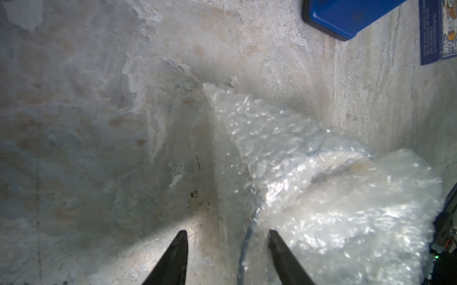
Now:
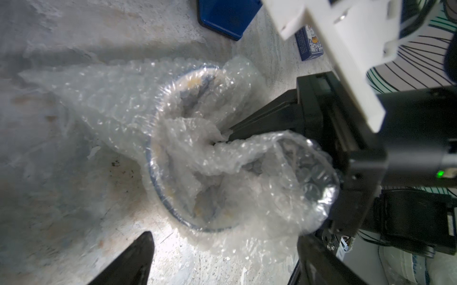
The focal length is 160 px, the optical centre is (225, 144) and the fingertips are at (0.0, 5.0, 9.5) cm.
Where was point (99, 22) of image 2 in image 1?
[196, 25]
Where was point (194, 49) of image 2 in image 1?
[291, 54]
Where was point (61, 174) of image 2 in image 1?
[145, 202]
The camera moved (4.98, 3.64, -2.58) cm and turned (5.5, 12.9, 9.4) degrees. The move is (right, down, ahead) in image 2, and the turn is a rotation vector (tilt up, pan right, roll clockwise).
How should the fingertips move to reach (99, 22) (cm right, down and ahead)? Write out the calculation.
In image 1: (196, 25)
Lens distortion: small
Corrected for the turn = (196, 25) rotated by (-5.5, -12.9, -9.4) degrees = (141, 48)
Shift in x = 141 - 99 = 42 px
Pixels from centre = 141 - 225 = -84 px
Depth = (focal length * move right - pixels from centre * move ahead) / shift = (160 * 4.98 - (-84) * (-2.58)) / 42 = (796.8 - 216.72) / 42 = 580.08 / 42 = 13.8 cm
Right of the camera ≈ -10.9 cm
Down from the camera ≈ -9.9 cm
Offset = (right, down, depth) - fingertips = (-10.9, -9.9, 13.8) - (0.0, 5.0, 9.5) = (-10.9, -14.9, 4.3) cm
Is that point where the fingertips would close? no
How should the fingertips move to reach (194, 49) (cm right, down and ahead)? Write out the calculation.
In image 1: (291, 54)
Lens distortion: small
Corrected for the turn = (291, 54) rotated by (-5.5, -12.9, -9.4) degrees = (237, 72)
Shift in x = 237 - 194 = 43 px
Pixels from centre = 237 - 225 = 12 px
Depth = (focal length * move right - pixels from centre * move ahead) / shift = (160 * 4.98 - 12 * (-2.58)) / 43 = (796.8 - (-30.96)) / 43 = 827.76 / 43 = 19.3 cm
Right of the camera ≈ -3.8 cm
Down from the camera ≈ -10.8 cm
Offset = (right, down, depth) - fingertips = (-3.8, -10.8, 19.3) - (0.0, 5.0, 9.5) = (-3.8, -15.8, 9.8) cm
Is that point where the fingertips would close? no
